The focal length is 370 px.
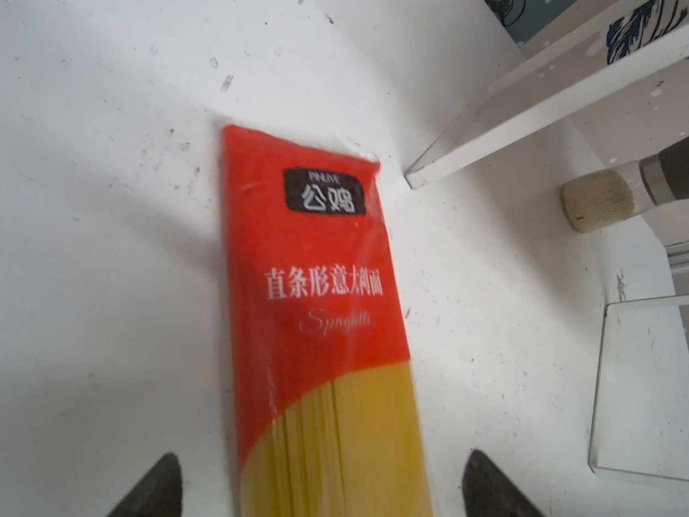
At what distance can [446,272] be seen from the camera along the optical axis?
0.271m

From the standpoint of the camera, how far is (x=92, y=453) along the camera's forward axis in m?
0.117

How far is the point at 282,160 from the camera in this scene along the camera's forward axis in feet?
0.561

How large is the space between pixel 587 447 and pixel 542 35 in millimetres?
481

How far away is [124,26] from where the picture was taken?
0.158m

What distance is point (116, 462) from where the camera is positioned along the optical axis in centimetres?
12.0

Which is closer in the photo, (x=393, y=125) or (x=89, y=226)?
(x=89, y=226)

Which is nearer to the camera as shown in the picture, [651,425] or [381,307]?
[381,307]

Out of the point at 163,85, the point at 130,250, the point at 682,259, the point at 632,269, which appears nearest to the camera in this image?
the point at 130,250

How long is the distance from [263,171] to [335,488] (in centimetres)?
12.2

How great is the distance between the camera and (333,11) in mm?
262

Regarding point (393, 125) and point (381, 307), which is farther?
point (393, 125)

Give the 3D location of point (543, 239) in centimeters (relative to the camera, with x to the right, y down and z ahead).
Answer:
(20.3, -1.9, 39.9)

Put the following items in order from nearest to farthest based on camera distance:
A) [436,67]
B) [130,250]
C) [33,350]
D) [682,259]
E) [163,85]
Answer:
[33,350], [130,250], [163,85], [436,67], [682,259]

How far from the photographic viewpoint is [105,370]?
0.407 ft

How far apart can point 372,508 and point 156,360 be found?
0.322ft

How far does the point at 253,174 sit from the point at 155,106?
0.051 m

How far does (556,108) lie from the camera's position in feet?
0.648

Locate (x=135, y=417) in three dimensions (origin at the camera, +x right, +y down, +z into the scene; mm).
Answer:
(-73, 52, 127)

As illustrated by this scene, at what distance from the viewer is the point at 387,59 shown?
0.958 ft

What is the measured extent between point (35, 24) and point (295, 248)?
128 millimetres

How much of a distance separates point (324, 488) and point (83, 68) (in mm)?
178

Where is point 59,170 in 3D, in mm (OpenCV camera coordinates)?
(-104, -30, 129)
